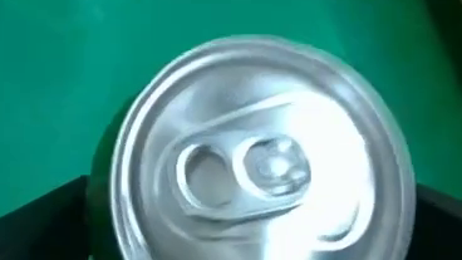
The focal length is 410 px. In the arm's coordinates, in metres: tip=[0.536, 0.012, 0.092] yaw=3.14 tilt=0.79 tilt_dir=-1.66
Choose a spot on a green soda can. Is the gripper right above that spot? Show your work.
Green soda can: pixel (256, 199)
Where the gripper would land: (246, 194)
Gap right in the picture ≈ -0.005 m (as if seen from straight overhead; perspective puts the point's pixel right of the landing spot)
Gap up in the picture ≈ -0.011 m
Picture right, in the arm's axes = (cos(yaw), sin(yaw)) = (cos(3.14), sin(3.14)) = (-1.000, 0.002)
Picture up, in the arm's axes = (-sin(yaw), cos(yaw)) = (-0.002, -1.000)
Move = gap right × picture right + gap up × picture up = -0.005 × (-1.000, 0.002) + (-0.011) × (-0.002, -1.000) = (0.005, 0.011) m
Target = tip + move = (0.536, 0.012) + (0.005, 0.011) = (0.541, 0.023) m
Distance to move = √(0.005² + 0.011²) = 0.012 m
Lined up (within 0.02 m)? 0.012 < 0.02, so yes
